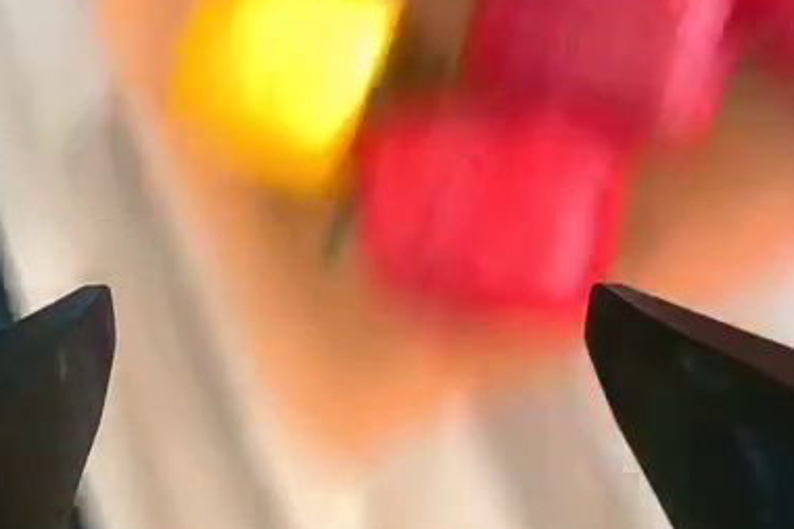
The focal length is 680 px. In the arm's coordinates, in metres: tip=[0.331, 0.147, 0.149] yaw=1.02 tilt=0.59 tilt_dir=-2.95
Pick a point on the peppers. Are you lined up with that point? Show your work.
Peppers: pixel (498, 208)
Going straight down, the gripper lands at: (466, 284)
Offset right in the picture: about 0.009 m
Offset up in the picture: about 0.020 m
Picture right, in the arm's axes = (cos(yaw), sin(yaw)) = (cos(1.02), sin(1.02)) = (0.523, 0.852)
Picture up, in the arm's axes = (-sin(yaw), cos(yaw)) = (-0.852, 0.523)
Move = offset right * picture right + offset up * picture up = 0.009 * (0.523, 0.852) + 0.020 * (-0.852, 0.523) = (-0.012, 0.018) m
Target = tip + move = (0.331, 0.147) + (-0.012, 0.018) = (0.319, 0.165) m
Distance to move = sqrt((-0.012)^2 + 0.018^2) = 0.022 m
Lined up (within 0.02 m)? 0.022 >= 0.02, so no
